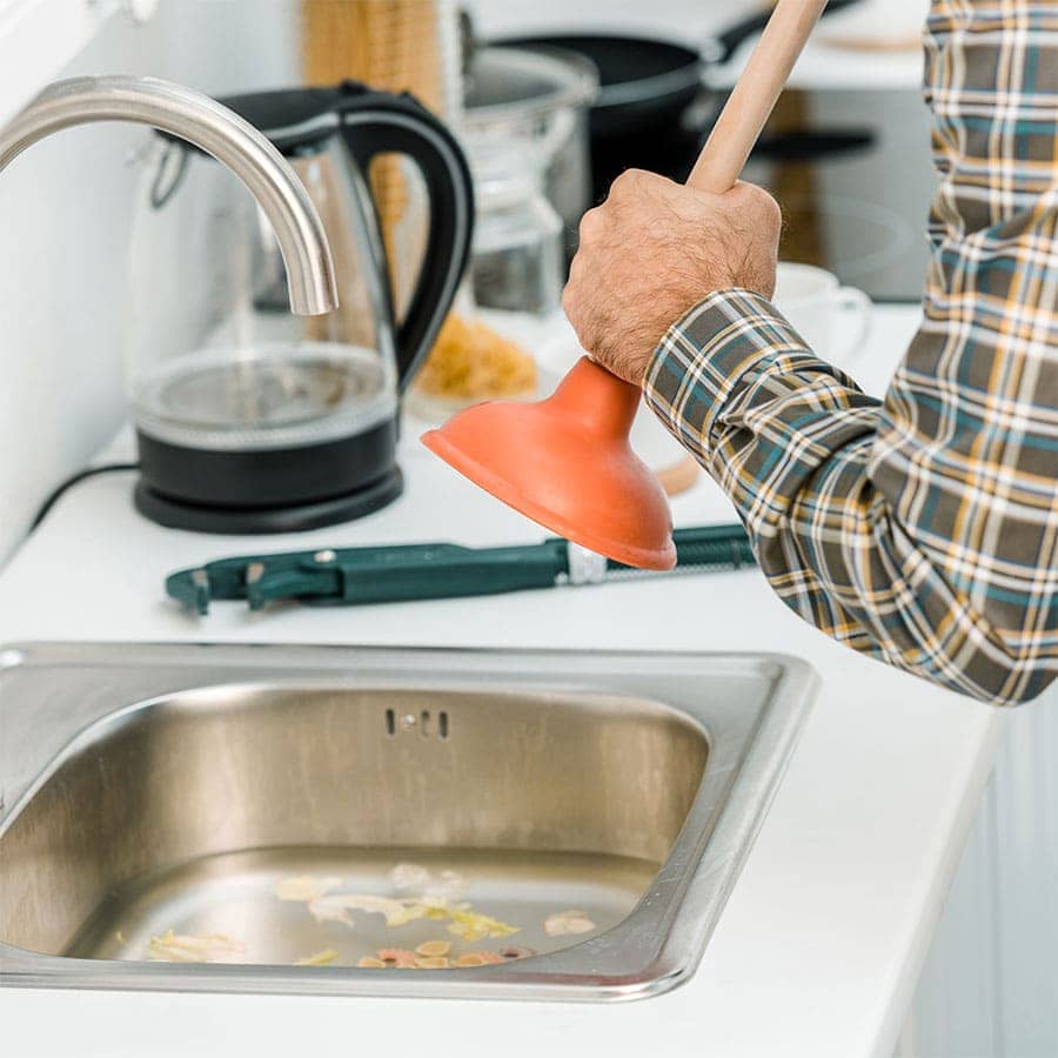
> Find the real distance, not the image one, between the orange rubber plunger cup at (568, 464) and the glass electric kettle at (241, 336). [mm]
545 mm
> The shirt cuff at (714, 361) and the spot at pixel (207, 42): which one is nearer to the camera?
the shirt cuff at (714, 361)
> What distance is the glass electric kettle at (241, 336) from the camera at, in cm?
200 cm
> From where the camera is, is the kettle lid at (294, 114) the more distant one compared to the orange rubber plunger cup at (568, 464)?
yes
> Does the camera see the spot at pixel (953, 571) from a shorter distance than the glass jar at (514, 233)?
yes
